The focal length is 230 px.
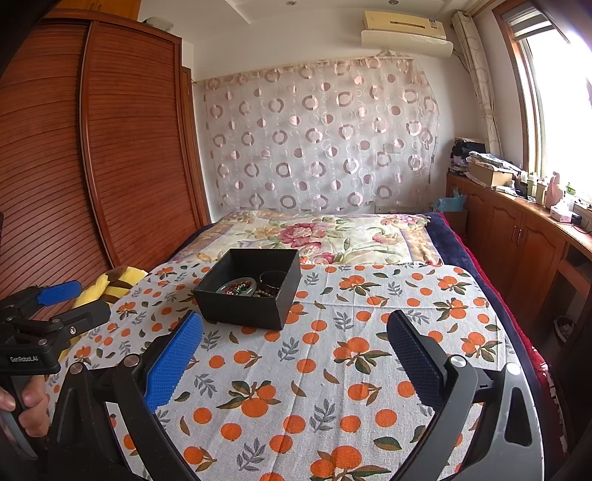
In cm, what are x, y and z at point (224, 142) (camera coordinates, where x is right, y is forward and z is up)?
(-72.0, 205.7, 108.8)

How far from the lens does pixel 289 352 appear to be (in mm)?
253

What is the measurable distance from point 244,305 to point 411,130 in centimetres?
211.8

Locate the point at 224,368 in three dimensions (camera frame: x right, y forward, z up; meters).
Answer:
(-0.083, 0.235, -0.141)

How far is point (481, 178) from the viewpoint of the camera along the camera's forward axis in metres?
1.221

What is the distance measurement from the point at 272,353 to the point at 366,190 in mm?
2037

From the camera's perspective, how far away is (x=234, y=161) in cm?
213.3

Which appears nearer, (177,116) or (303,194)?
(177,116)

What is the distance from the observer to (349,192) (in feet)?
6.816

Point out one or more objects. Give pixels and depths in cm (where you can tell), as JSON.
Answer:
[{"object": "slatted wooden wardrobe", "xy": [111, 148], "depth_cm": 68.1}, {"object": "floral quilt", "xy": [326, 233], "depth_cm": 121.2}, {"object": "dark bangle", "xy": [272, 276]}]

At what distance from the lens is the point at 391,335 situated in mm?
98

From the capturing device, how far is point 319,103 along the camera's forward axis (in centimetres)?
174.6

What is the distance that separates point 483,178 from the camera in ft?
3.893

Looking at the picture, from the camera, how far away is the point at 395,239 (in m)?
1.079

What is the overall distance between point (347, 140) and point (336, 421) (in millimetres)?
2093

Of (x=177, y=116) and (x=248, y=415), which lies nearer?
(x=248, y=415)

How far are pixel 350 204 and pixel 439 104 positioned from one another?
1.389 m

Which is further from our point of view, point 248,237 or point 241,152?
point 241,152
